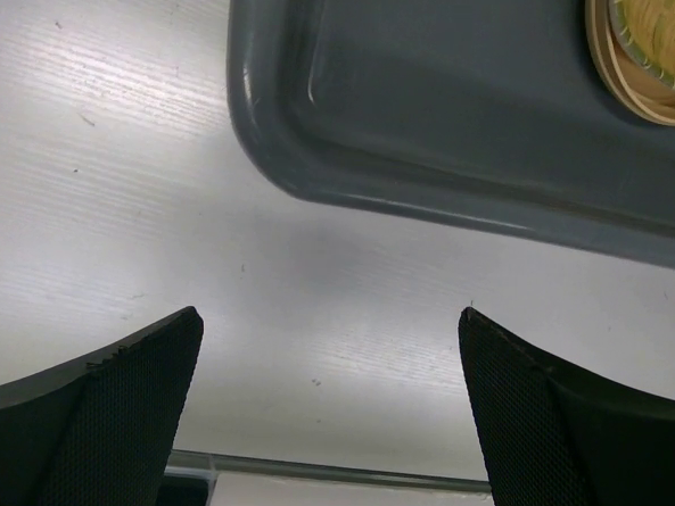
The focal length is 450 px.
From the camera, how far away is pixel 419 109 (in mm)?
344

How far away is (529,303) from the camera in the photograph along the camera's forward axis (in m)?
0.42

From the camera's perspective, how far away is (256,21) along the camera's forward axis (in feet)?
0.58

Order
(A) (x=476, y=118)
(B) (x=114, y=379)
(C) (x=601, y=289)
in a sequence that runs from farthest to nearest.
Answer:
(C) (x=601, y=289)
(A) (x=476, y=118)
(B) (x=114, y=379)

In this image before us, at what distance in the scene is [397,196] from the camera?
0.21 metres

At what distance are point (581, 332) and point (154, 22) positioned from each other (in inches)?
17.91

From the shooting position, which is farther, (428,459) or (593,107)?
(428,459)

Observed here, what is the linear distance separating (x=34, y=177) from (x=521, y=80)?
365 mm

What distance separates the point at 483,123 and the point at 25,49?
32.1cm

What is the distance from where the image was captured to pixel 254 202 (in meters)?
0.34

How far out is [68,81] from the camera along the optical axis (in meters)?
0.29

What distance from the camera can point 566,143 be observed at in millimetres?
379

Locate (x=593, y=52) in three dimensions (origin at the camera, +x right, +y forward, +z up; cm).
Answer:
(19.6, 34.0, 15.4)

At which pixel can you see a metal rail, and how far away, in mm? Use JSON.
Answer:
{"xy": [323, 473], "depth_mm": 412}

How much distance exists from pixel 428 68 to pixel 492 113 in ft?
0.21

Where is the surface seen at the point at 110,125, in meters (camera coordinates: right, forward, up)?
(-0.152, 0.302, 0.085)

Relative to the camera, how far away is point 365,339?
0.39m

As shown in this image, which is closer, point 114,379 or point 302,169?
point 114,379
